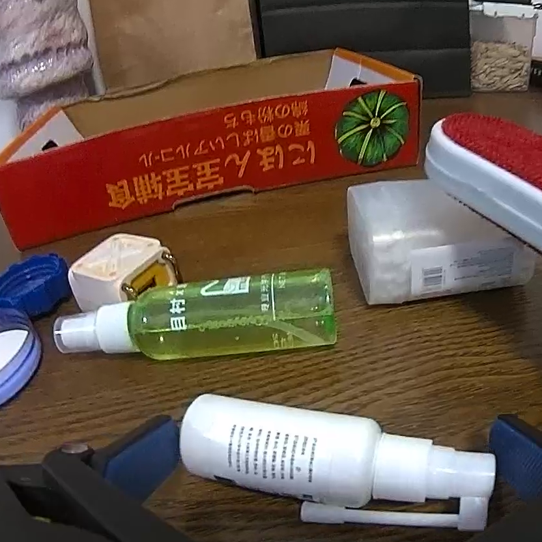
To push the vase out of the shot without it ever being centred, should the camera turn right or left? Format: JSON
=> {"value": "right"}
If I drag the green spray bottle @ (234, 314) straight toward the vase, which way does it move in the image, right or left? Format: JSON
=> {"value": "left"}
When a scanner sweeps this picture from top to bottom, does it reach the vase earlier than the white spray bottle @ (286, 451)? Format: JSON
=> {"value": "yes"}
Which half of the photo, right or left, would you crop off to keep the cream cube @ (120, 275)? Format: JSON
=> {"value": "right"}
In a mirrored, selfie-style preview of this shot, which way from the cream cube @ (120, 275) is the blue cap @ (29, 285): right or left? Format: JSON
=> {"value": "right"}
If the image were displayed upside down on a monitor, which of the blue cap @ (29, 285) or the vase would a viewer see further down the screen? Format: JSON
=> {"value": "the vase"}
